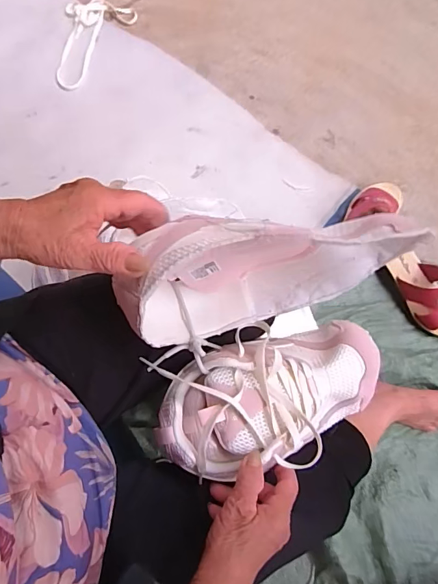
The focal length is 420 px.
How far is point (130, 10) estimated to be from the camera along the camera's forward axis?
1042 mm

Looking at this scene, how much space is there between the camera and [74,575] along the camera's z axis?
277 mm

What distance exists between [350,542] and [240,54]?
1022 mm

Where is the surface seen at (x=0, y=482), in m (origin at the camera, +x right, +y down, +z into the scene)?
(-0.141, 0.124, 0.235)

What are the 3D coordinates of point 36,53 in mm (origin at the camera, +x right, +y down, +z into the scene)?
(-420, -505, 987)

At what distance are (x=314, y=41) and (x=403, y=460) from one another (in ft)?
2.963

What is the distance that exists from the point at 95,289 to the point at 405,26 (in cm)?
103.8

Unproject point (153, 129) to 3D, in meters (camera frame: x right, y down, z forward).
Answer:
(-0.156, -0.323, 0.950)

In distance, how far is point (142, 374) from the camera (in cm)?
41.1

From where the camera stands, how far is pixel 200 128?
37.70 inches

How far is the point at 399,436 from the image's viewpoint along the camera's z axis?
0.770 metres

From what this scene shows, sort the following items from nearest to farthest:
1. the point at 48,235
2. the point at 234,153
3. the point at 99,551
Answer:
the point at 48,235, the point at 99,551, the point at 234,153

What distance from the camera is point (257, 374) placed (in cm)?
38.8

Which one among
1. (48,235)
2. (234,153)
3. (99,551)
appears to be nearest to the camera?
(48,235)

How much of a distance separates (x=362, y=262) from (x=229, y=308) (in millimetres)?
125

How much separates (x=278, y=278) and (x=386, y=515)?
0.550 metres

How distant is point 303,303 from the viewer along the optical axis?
410 millimetres

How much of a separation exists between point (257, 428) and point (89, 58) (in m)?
0.930

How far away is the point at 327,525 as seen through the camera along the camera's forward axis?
17.33 inches

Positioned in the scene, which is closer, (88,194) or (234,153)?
(88,194)

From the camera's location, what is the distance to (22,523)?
25.2cm

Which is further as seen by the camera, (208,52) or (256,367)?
(208,52)
